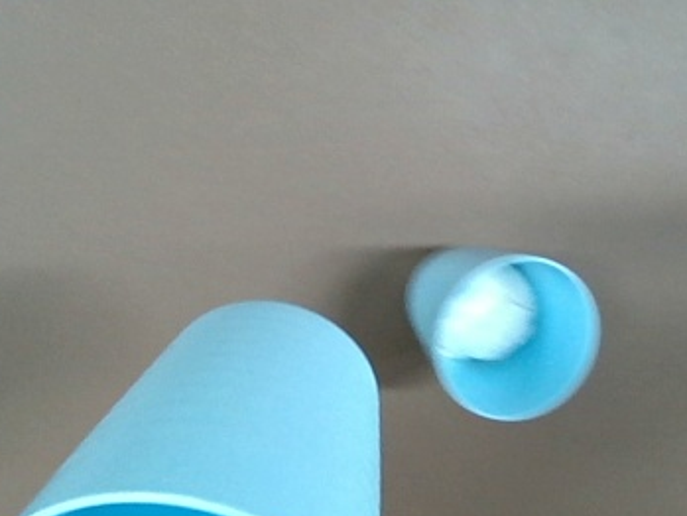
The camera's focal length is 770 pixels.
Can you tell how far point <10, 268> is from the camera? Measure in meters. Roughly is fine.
Its depth is about 0.37 m.
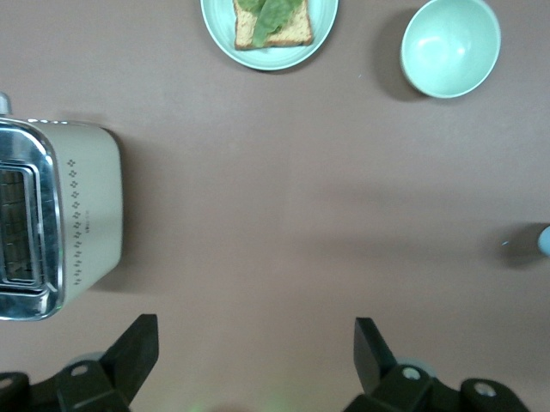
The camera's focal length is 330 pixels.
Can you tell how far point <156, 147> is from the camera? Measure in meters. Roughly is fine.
Its depth is about 0.55 m.
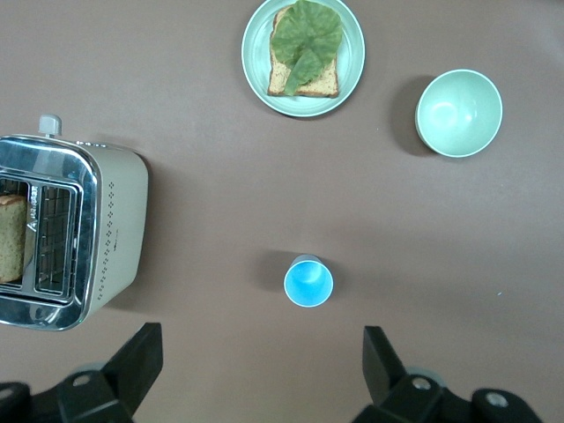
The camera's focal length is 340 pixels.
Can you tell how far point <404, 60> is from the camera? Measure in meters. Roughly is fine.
Its depth is about 0.57 m.
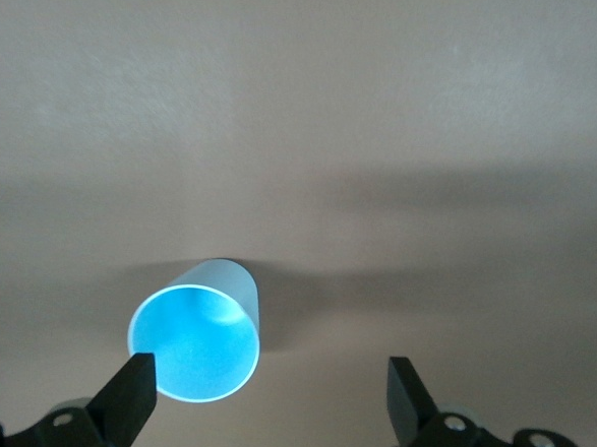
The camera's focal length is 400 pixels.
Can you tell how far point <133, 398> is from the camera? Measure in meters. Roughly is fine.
Its depth is about 0.13 m.
